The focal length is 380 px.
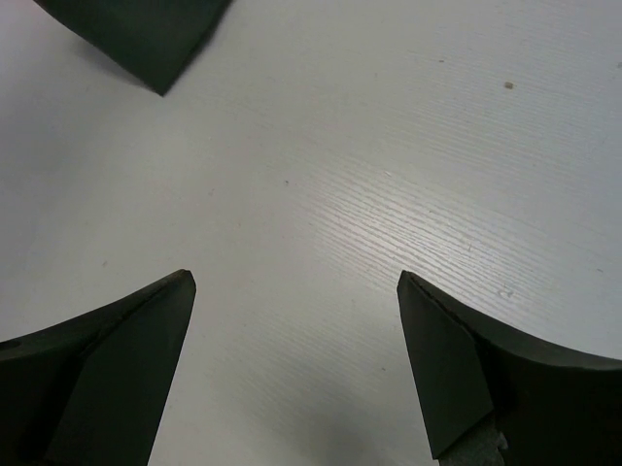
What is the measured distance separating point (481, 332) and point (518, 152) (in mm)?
233

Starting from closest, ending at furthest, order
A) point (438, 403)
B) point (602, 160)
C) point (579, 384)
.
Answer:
point (579, 384) < point (438, 403) < point (602, 160)

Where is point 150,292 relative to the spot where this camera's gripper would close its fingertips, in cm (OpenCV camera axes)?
(-4.3, 0.0, -3.3)

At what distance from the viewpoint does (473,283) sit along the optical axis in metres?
0.27

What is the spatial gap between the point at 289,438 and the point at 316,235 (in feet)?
0.50

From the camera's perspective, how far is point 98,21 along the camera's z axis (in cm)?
30.3

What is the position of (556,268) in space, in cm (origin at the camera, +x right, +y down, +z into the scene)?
(16.5, 2.0, 25.4)

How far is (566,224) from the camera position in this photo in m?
0.26

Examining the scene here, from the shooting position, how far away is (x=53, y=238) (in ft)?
1.23

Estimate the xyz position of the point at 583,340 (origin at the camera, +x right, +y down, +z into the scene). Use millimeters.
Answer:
(175, 65, 242)

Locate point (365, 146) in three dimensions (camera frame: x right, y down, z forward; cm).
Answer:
(4.4, -7.5, 30.7)

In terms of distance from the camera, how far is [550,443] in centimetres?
6.1

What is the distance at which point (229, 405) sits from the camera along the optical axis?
0.30m

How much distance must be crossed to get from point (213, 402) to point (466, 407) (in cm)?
25.8

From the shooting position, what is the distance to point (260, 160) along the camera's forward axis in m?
0.33

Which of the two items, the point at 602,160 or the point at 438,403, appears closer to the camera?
the point at 438,403

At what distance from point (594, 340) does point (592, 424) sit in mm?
238

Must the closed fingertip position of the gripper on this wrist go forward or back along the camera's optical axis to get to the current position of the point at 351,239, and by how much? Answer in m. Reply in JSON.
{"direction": "forward", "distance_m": 0.146}

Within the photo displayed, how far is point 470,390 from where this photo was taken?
85 mm

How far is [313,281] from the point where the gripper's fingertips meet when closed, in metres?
0.15

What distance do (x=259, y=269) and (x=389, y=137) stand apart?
14.9cm

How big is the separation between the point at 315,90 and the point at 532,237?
0.21 meters

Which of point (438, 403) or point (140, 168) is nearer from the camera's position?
point (438, 403)

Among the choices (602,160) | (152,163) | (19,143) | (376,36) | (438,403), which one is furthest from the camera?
(19,143)

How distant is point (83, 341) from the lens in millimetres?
80

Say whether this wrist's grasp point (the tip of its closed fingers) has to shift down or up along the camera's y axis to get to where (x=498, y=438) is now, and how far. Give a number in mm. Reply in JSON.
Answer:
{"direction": "down", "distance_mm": 22}

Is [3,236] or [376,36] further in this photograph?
[3,236]
